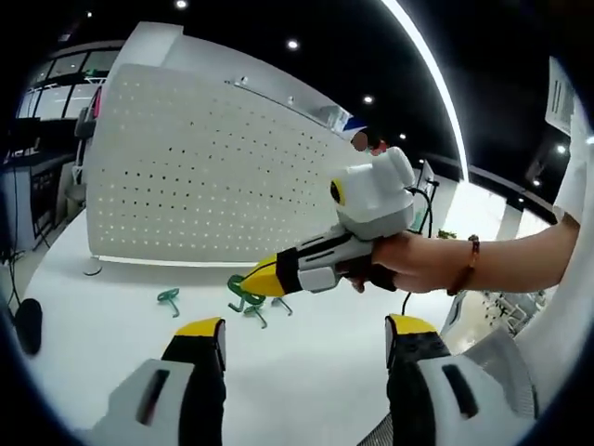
For the spot at pixel (312,324) and the spot at pixel (320,98), whose distance to the camera is larger?
The spot at pixel (320,98)
Where along the depth axis is the spot at pixel (447,171), counting from the camera?
172.6 inches
In this picture, how far from the camera is the spot at pixel (439,153)?
149.4 inches
What's the camera depth reading for the spot at pixel (226,323)?
10.5 inches
Is the spot at pixel (177,161) out past 30 inches from the camera?
No
how far away is the spot at pixel (224,177) from the camera in this shot
13.6 inches
how far is the spot at pixel (224,177) from the spot at pixel (177,161) in real life
3.8 inches
